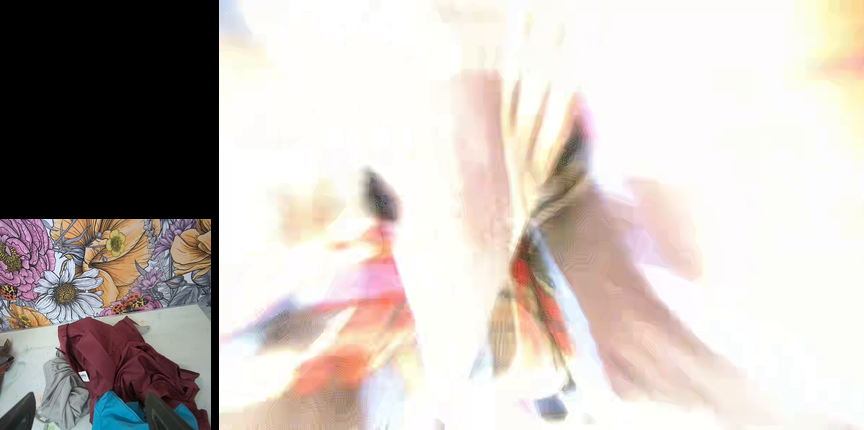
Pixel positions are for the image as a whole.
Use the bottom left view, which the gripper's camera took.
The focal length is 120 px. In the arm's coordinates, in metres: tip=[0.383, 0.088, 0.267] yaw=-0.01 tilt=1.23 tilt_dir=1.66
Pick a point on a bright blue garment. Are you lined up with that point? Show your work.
Bright blue garment: at (114, 414)
Going straight down, the gripper lands at: (112, 423)
Error right in the picture ≈ 0.006 m
Error up in the picture ≈ 0.013 m
Picture right, in the arm's axes = (cos(yaw), sin(yaw)) = (cos(-0.01), sin(-0.01)) = (1.000, -0.010)
Picture up, in the arm's axes = (-sin(yaw), cos(yaw)) = (0.010, 1.000)
Move = error right · picture right + error up · picture up = 0.006 · (1.000, -0.010) + 0.013 · (0.010, 1.000) = (0.006, 0.013) m
Goal = tip + move = (0.383, 0.088) + (0.006, 0.013) = (0.389, 0.101) m
Length of the move = √(0.006² + 0.013²) = 0.014 m
Lined up (within 0.02 m)? 0.014 < 0.02, so yes
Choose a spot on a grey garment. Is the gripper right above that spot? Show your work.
Grey garment: at (63, 389)
Going straight down, the gripper lands at: (112, 423)
Error right in the picture ≈ -0.122 m
Error up in the picture ≈ 0.078 m
Picture right, in the arm's axes = (cos(yaw), sin(yaw)) = (cos(-0.01), sin(-0.01)) = (1.000, -0.010)
Picture up, in the arm's axes = (-sin(yaw), cos(yaw)) = (0.010, 1.000)
Move = error right · picture right + error up · picture up = -0.122 · (1.000, -0.010) + 0.078 · (0.010, 1.000) = (-0.121, 0.079) m
Goal = tip + move = (0.383, 0.088) + (-0.121, 0.079) = (0.262, 0.167) m
Length of the move = √((-0.121)² + 0.079²) = 0.145 m
Lined up (within 0.02 m)? 0.145 ≥ 0.02, so no
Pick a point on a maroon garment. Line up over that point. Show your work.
Maroon garment: at (116, 357)
Going straight down, the gripper lands at: (112, 423)
Error right in the picture ≈ 0.025 m
Error up in the picture ≈ 0.125 m
Picture right, in the arm's axes = (cos(yaw), sin(yaw)) = (cos(-0.01), sin(-0.01)) = (1.000, -0.010)
Picture up, in the arm's axes = (-sin(yaw), cos(yaw)) = (0.010, 1.000)
Move = error right · picture right + error up · picture up = 0.025 · (1.000, -0.010) + 0.125 · (0.010, 1.000) = (0.026, 0.125) m
Goal = tip + move = (0.383, 0.088) + (0.026, 0.125) = (0.409, 0.213) m
Length of the move = √(0.026² + 0.125²) = 0.128 m
Lined up before moving (within 0.02 m)? 0.128 ≥ 0.02, so no
